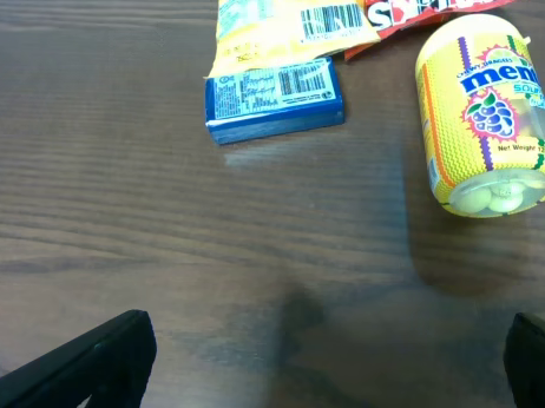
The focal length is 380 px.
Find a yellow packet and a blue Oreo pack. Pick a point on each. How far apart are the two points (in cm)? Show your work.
Yellow packet: pixel (288, 22), depth ≈ 23.5 cm
Blue Oreo pack: pixel (274, 100), depth ≈ 21.4 cm
Offset in the image plane ≈ 5.3 cm
Depth offset = 23.5 - 21.4 = 2.1 cm
Straight-line distance = √(offset in the image plane² + depth offset²) = √(5.3² + 2.1²) = 5.7 cm
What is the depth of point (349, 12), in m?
0.231
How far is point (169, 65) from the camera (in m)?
0.268
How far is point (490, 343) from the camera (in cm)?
16.7
